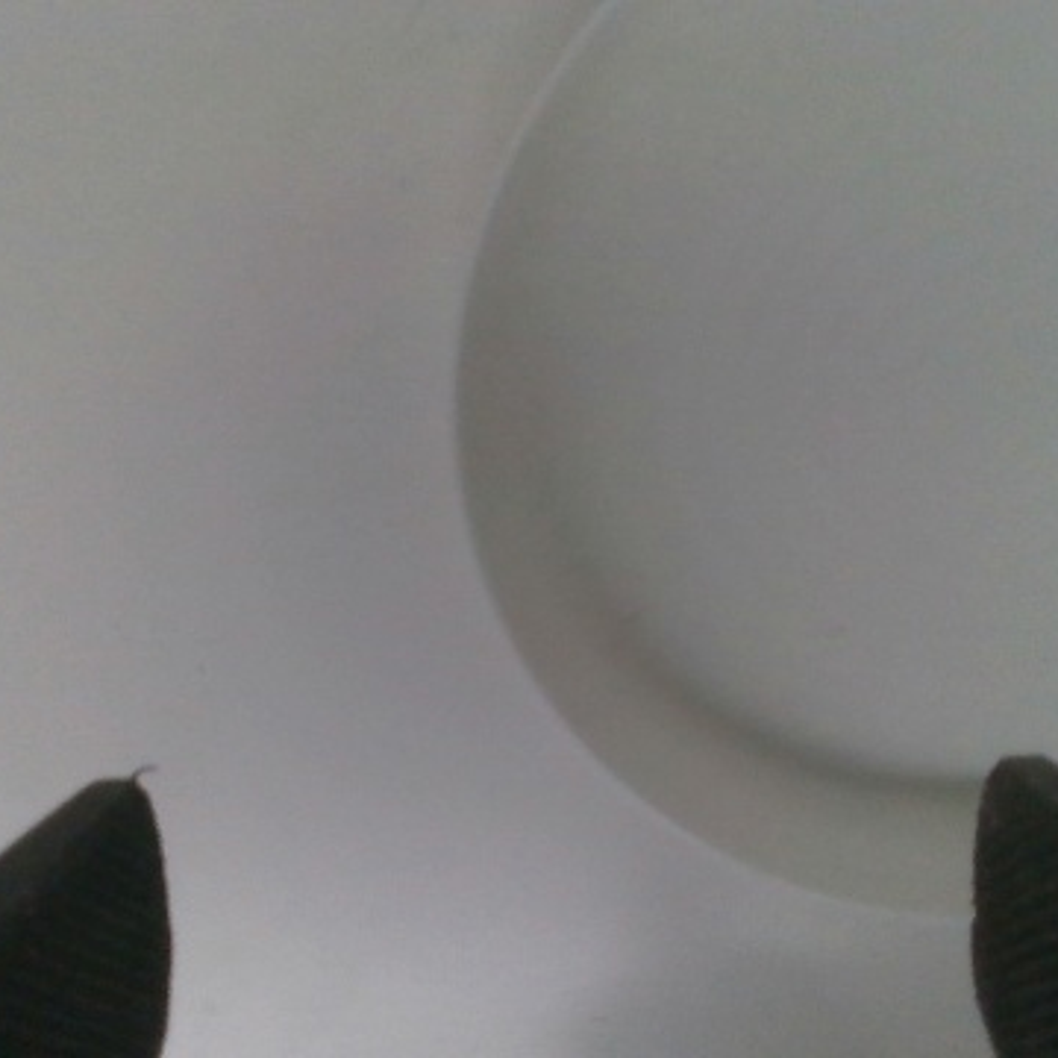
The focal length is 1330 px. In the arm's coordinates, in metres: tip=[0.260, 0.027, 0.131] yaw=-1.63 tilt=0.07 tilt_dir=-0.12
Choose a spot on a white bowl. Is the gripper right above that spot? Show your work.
White bowl: at (965, 415)
Where the gripper would land: (548, 495)
Error right in the picture ≈ 0.071 m
Error up in the picture ≈ 0.010 m
Picture right, in the arm's axes = (cos(yaw), sin(yaw)) = (cos(-1.63), sin(-1.63)) = (-0.059, -0.998)
Picture up, in the arm's axes = (-sin(yaw), cos(yaw)) = (0.998, -0.059)
Move = error right · picture right + error up · picture up = 0.071 · (-0.059, -0.998) + 0.010 · (0.998, -0.059) = (0.006, -0.071) m
New position = tip + move = (0.260, 0.027) + (0.006, -0.071) = (0.266, -0.044) m
Distance to move = √(0.006² + (-0.071)²) = 0.071 m
Lined up (within 0.02 m)? 0.071 ≥ 0.02, so no
